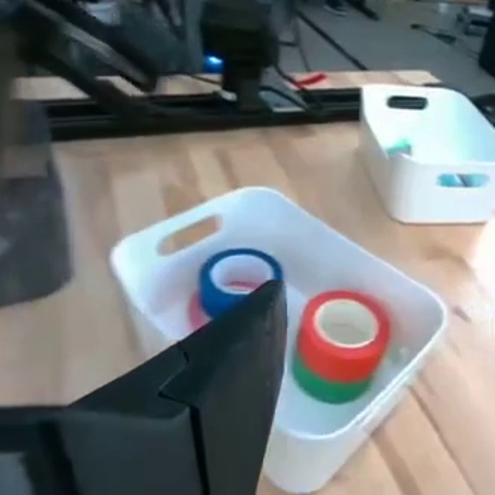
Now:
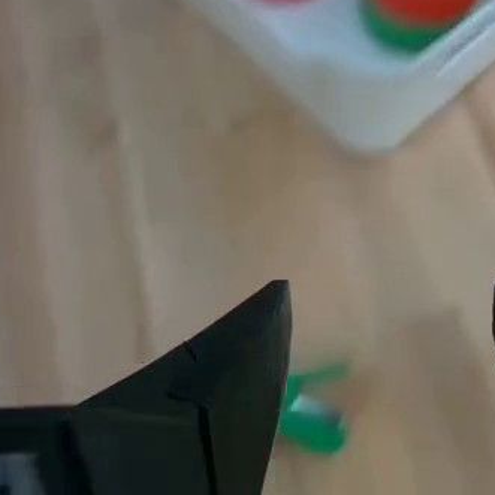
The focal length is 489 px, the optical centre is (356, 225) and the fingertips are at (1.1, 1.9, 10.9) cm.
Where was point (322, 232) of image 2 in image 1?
out of view
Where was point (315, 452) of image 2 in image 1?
out of view
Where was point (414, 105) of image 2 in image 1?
[339, 452]
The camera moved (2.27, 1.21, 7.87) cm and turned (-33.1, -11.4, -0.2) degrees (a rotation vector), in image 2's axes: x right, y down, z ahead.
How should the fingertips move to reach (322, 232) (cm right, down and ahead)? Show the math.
Match in image 1: out of view, so can't triangulate
Depth ~ 23.2 cm
Right of the camera = (x - centre x) * depth / focal length = (322 - 356) * 23.2 / 489 = -1.6 cm
Down from the camera = (y - centre y) * depth / focal length = (232 - 225) * 23.2 / 489 = 0.3 cm
From the fingertips = (right, down, depth) - fingertips = (-1.6, 0.3, 23.2) - (1.1, 1.9, 10.9) = (-2.7, -1.6, 12.3) cm
Between the fingers? no
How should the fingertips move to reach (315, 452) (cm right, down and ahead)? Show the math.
Match in image 1: out of view, so can't triangulate
Depth ~ 19.7 cm
Right of the camera = (x - centre x) * depth / focal length = (315 - 356) * 19.7 / 489 = -1.7 cm
Down from the camera = (y - centre y) * depth / focal length = (452 - 225) * 19.7 / 489 = 9.1 cm
From the fingertips = (right, down, depth) - fingertips = (-1.7, 9.1, 19.7) - (1.1, 1.9, 10.9) = (-2.8, 7.2, 8.8) cm
Between the fingers? no
